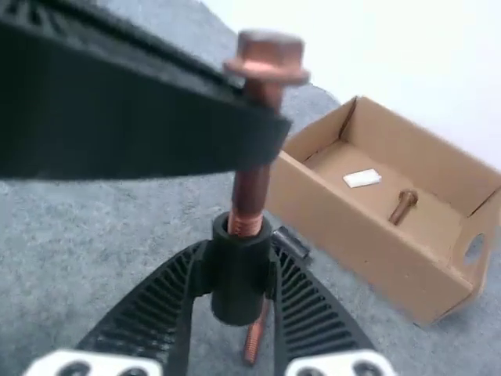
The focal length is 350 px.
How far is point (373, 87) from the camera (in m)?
0.494
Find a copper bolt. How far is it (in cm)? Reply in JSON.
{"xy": [408, 197], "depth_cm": 39.6}
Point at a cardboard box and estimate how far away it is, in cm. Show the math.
Position in the image: (416, 262)
Endpoints: (302, 130), (486, 270)
Size in pixels = sqrt((486 - 302)^2 + (270 - 130)^2) = 231 px
Physical size ≈ 19.9 cm
Depth = focal length * physical size / size in pixels = 350 * 19.9 / 231 = 30.2 cm
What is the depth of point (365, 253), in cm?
30.3
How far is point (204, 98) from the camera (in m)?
0.062
